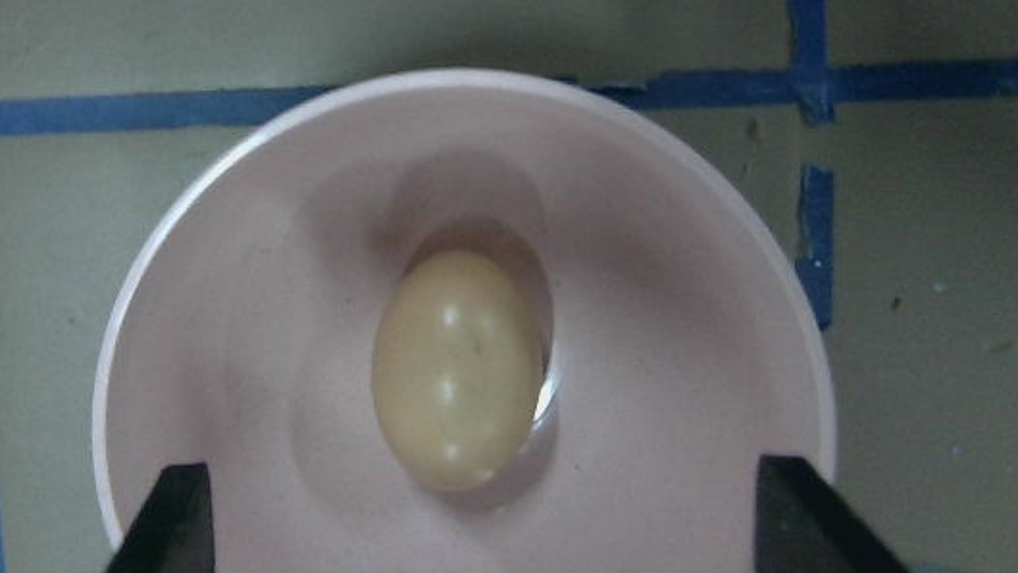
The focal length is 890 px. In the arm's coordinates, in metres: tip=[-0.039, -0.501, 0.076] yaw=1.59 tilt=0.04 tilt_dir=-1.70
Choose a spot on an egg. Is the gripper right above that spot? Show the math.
Egg: at (460, 345)
Where the gripper would land: (470, 402)
Offset right in the picture ≈ -0.002 m
Offset up in the picture ≈ 0.011 m
Picture right, in the arm's axes = (cos(yaw), sin(yaw)) = (cos(1.59), sin(1.59)) = (-0.019, 1.000)
Picture up, in the arm's axes = (-sin(yaw), cos(yaw)) = (-1.000, -0.019)
Move = offset right × picture right + offset up × picture up = -0.002 × (-0.019, 1.000) + 0.011 × (-1.000, -0.019) = (-0.011, -0.002) m
Target = tip + move = (-0.039, -0.501) + (-0.011, -0.002) = (-0.050, -0.503) m
Length of the move = √((-0.011)² + (-0.002)²) = 0.011 m
Lined up (within 0.02 m)? 0.011 < 0.02, so yes
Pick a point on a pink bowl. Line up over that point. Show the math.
Pink bowl: at (686, 364)
Where the gripper would land: (470, 402)
Offset right in the picture ≈ 0.051 m
Offset up in the picture ≈ 0.005 m
Picture right, in the arm's axes = (cos(yaw), sin(yaw)) = (cos(1.59), sin(1.59)) = (-0.019, 1.000)
Picture up, in the arm's axes = (-sin(yaw), cos(yaw)) = (-1.000, -0.019)
Move = offset right × picture right + offset up × picture up = 0.051 × (-0.019, 1.000) + 0.005 × (-1.000, -0.019) = (-0.006, 0.051) m
Target = tip + move = (-0.039, -0.501) + (-0.006, 0.051) = (-0.045, -0.450) m
Length of the move = √((-0.006)² + 0.051²) = 0.051 m
Lined up already (within 0.02 m)? 0.051 ≥ 0.02, so no
